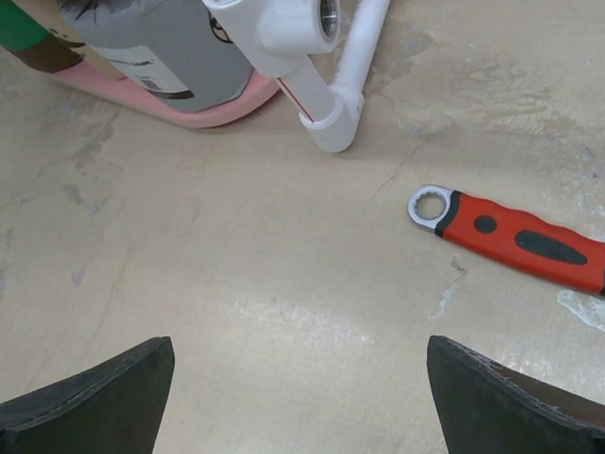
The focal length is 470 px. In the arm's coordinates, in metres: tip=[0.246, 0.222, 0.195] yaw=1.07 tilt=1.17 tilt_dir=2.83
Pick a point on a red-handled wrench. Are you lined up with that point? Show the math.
Red-handled wrench: pixel (499, 232)
Going straight down, the gripper lands at: (409, 381)
Error right in the picture ≈ 0.069 m
Error up in the picture ≈ 0.087 m
Picture right, in the arm's axes = (cos(yaw), sin(yaw)) = (cos(1.07), sin(1.07)) = (0.480, 0.877)
Picture up, in the arm's axes = (-sin(yaw), cos(yaw)) = (-0.877, 0.480)
Move = error right × picture right + error up × picture up = 0.069 × (0.480, 0.877) + 0.087 × (-0.877, 0.480) = (-0.043, 0.102) m
Goal = tip + move = (0.246, 0.222) + (-0.043, 0.102) = (0.203, 0.324) m
Length of the move = √((-0.043)² + 0.102²) = 0.111 m
Lined up (within 0.02 m)? 0.111 ≥ 0.02, so no
